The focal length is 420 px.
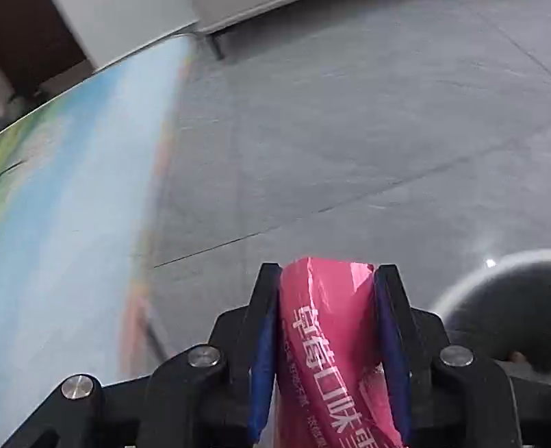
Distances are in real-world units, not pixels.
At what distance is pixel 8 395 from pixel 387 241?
634mm

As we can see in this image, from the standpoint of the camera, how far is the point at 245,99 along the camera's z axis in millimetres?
1201

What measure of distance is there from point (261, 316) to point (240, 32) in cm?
165.4

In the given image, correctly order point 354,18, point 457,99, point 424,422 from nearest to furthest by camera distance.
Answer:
point 424,422 → point 457,99 → point 354,18

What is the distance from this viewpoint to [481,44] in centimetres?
96.3

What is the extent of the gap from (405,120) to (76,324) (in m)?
0.840

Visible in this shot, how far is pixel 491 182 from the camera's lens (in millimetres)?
699

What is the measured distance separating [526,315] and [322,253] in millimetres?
430

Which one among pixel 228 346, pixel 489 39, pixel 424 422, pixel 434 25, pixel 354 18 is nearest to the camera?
pixel 424 422

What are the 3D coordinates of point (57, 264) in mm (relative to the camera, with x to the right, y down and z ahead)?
(-145, 31, 253)

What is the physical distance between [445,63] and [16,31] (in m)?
2.467

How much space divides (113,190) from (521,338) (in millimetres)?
428

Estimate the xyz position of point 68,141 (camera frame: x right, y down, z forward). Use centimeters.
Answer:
(-20.3, -7.3, 37.0)

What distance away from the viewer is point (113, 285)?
0.721 ft

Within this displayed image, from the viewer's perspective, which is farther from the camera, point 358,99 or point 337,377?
point 358,99

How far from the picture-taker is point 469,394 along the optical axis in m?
0.069

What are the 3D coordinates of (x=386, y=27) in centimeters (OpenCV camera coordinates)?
(34.0, -61.2, 118.4)

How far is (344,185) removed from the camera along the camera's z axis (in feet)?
2.756

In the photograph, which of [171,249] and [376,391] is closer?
[376,391]

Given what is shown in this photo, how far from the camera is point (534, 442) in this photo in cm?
6.5

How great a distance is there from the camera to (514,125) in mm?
758

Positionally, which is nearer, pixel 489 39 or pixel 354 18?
pixel 489 39

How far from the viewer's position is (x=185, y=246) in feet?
2.983
